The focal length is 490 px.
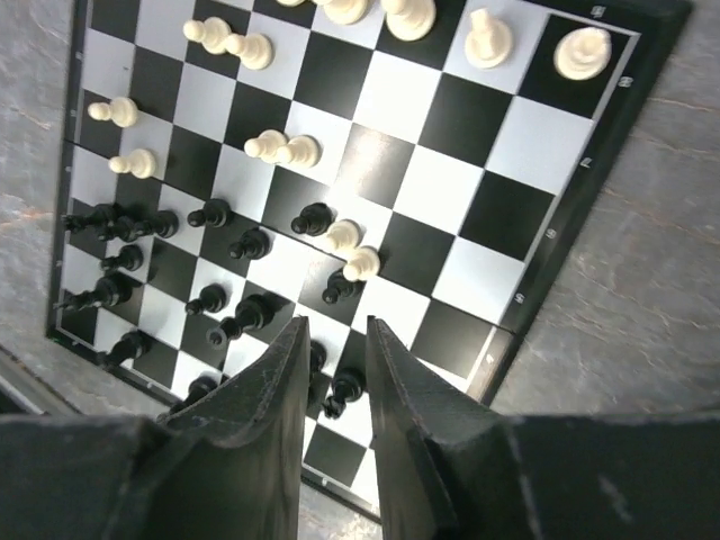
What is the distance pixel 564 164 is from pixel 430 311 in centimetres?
8.7

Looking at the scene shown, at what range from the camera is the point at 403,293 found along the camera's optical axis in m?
0.237

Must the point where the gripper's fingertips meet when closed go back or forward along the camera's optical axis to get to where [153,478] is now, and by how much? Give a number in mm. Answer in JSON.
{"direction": "back", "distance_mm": 117}

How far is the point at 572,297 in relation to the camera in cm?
22.9

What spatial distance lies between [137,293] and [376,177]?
0.547 feet

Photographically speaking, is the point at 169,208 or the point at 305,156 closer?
the point at 305,156

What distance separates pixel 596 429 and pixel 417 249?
0.196 m

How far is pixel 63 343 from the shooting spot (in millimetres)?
325

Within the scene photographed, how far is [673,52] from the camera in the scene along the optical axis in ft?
0.633

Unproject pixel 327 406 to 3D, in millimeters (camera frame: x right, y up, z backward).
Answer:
(-17, -72, -255)

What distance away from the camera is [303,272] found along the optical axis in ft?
0.822

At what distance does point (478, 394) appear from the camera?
9.39 inches

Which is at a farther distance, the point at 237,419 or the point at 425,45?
the point at 425,45

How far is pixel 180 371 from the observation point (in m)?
0.295

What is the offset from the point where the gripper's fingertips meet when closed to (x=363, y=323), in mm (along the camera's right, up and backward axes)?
(9, -9, -98)

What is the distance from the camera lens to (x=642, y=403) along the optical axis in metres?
0.231

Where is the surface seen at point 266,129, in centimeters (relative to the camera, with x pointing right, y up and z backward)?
(-4.5, 6.8, -23.2)

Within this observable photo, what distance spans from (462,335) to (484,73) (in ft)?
0.383

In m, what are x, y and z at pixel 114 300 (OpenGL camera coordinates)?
(-0.150, -0.019, -0.288)

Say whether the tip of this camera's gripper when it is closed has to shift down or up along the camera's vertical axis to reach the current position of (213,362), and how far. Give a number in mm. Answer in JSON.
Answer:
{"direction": "down", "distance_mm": 37}

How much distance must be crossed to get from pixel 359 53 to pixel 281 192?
75mm

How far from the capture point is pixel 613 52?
0.185m

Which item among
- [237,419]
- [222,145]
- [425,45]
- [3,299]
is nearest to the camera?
[237,419]

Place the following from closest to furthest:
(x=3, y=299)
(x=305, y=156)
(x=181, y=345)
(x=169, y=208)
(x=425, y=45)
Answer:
(x=425, y=45)
(x=305, y=156)
(x=169, y=208)
(x=181, y=345)
(x=3, y=299)

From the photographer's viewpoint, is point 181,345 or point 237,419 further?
point 181,345

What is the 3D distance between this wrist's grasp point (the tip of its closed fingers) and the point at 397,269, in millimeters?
91

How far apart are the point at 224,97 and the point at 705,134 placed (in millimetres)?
212
